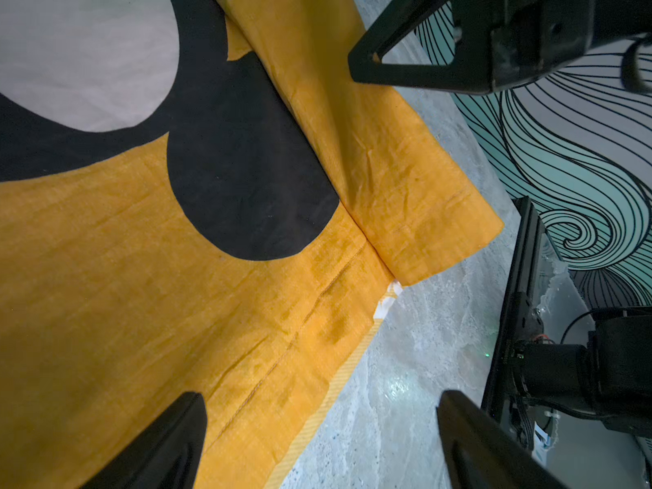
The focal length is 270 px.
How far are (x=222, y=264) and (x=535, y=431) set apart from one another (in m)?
0.386

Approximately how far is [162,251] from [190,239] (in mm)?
16

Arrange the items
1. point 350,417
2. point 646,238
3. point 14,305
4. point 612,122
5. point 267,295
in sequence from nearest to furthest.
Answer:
point 14,305 → point 267,295 → point 350,417 → point 612,122 → point 646,238

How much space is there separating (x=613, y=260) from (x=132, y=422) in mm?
713

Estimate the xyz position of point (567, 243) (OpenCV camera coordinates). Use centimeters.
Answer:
(45.4, -0.3, 51.9)

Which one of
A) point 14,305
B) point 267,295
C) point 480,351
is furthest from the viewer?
point 480,351

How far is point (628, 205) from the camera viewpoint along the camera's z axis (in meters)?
0.437

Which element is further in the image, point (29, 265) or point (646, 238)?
point (646, 238)

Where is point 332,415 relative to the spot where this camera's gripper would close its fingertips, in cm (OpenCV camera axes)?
(0.5, 5.9, 9.2)

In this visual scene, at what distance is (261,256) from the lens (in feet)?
0.584

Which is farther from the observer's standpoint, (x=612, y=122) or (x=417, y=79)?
(x=612, y=122)

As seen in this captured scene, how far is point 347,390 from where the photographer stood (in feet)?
0.656

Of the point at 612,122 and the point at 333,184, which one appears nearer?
the point at 333,184

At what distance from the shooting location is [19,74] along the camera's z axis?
5.10 inches

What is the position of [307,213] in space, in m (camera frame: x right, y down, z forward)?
(-0.014, -0.022, 0.207)

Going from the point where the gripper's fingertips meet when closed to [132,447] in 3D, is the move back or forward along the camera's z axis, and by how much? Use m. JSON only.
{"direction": "back", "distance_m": 0.028}

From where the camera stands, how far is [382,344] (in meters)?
0.229

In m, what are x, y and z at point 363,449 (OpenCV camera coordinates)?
(0.027, 0.138, 0.197)

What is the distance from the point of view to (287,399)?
16.7 cm

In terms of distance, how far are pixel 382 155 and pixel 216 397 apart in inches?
6.91

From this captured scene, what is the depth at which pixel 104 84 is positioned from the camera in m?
0.149

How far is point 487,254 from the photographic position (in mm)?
368

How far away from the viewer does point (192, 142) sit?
0.169 meters

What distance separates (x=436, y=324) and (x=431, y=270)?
85mm

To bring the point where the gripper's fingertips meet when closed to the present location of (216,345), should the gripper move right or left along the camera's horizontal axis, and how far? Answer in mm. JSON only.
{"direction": "left", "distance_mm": 59}

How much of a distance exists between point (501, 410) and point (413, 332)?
5.42 inches

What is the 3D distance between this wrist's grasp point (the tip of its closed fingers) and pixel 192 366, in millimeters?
84
